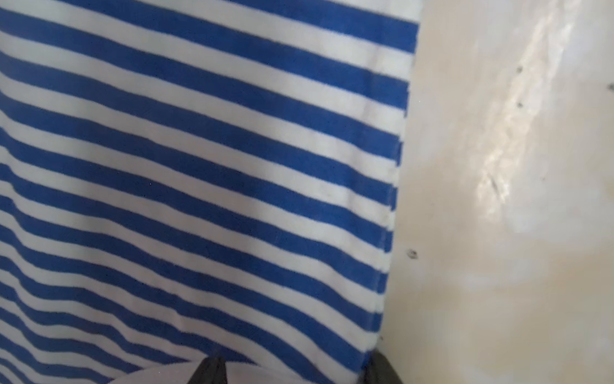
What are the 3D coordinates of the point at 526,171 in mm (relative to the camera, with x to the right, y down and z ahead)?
(45, -4, 78)

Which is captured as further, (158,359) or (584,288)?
(158,359)

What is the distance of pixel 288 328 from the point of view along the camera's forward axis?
99mm

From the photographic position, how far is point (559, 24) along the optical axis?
6.9 cm

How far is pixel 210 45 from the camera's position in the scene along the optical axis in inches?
3.10

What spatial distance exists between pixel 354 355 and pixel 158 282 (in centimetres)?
5.6

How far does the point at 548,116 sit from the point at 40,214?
12.7 centimetres

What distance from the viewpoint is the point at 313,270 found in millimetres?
93

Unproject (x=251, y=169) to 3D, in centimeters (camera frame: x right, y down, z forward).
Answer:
(-1.3, -0.5, 8.7)

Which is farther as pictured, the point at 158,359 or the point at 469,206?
the point at 158,359

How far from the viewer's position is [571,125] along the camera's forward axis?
0.07 m

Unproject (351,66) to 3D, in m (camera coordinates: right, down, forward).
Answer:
(0.009, -0.024, 0.076)

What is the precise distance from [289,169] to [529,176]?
5.0 centimetres

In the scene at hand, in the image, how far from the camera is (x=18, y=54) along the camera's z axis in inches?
3.41

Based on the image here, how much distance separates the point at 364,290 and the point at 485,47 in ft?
0.18

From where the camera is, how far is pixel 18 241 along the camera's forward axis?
107mm

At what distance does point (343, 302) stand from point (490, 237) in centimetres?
3.7

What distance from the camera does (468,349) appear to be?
0.10 meters

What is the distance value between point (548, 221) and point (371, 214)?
37mm

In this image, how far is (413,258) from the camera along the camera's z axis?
8.9cm

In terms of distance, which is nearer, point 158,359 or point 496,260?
point 496,260
